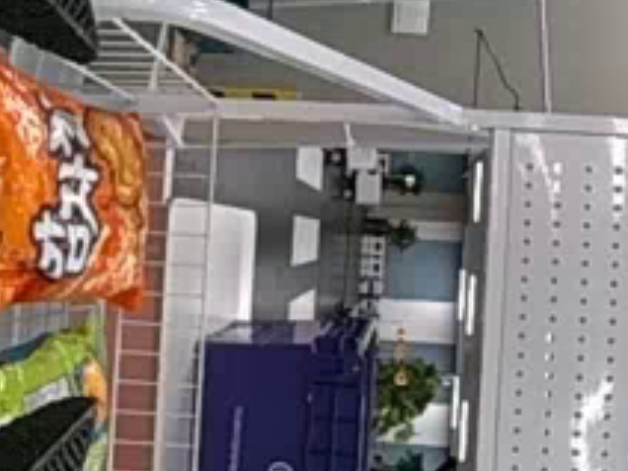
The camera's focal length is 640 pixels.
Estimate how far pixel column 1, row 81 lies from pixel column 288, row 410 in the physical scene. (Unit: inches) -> roughly 36.7 inches
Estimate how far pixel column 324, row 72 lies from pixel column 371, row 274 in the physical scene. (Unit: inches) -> roughly 322.8 inches
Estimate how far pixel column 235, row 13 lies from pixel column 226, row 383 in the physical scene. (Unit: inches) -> roughly 38.1 inches
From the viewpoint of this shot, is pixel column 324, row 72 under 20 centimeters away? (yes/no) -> no
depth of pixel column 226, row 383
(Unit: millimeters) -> roughly 1222 millimeters
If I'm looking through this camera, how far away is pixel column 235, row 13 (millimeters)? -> roughly 347 millimeters
